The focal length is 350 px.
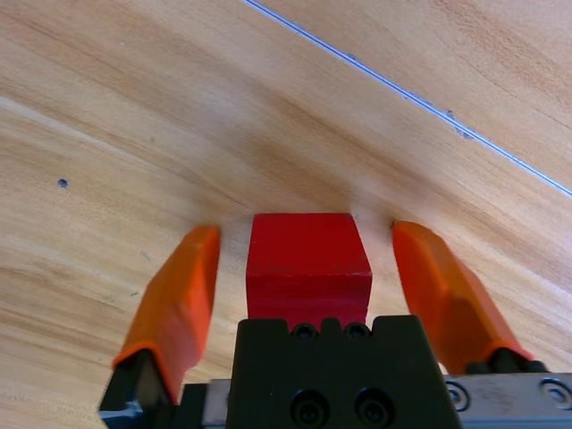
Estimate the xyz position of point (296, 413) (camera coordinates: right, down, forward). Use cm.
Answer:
(0.2, 3.5, 6.2)

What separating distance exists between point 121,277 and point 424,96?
0.480ft

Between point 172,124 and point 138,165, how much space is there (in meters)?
0.022

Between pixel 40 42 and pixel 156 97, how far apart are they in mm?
39

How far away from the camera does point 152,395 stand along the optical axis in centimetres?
7.6

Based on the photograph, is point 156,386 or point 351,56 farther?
point 351,56

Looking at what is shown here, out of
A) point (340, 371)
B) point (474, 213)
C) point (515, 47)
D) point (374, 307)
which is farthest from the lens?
point (374, 307)

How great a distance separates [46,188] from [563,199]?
0.208m

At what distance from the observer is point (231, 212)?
0.472 feet

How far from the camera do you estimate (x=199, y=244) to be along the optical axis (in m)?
0.121

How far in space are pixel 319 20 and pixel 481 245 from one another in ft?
0.372

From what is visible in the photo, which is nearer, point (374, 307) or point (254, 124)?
point (254, 124)

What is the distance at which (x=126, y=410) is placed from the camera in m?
0.069

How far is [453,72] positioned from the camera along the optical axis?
11.8 cm

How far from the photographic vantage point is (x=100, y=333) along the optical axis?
0.176 meters

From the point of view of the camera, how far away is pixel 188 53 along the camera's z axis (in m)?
0.115

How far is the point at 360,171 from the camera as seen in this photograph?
135mm

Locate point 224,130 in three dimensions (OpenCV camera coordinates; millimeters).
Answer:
(-22, -32, 128)

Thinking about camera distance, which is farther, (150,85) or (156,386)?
(150,85)

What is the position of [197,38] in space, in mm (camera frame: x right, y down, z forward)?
(-29, -58, 113)

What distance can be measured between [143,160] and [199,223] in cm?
3.3

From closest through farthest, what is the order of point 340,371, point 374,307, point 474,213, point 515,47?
point 340,371
point 515,47
point 474,213
point 374,307

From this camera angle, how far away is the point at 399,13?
0.361 feet
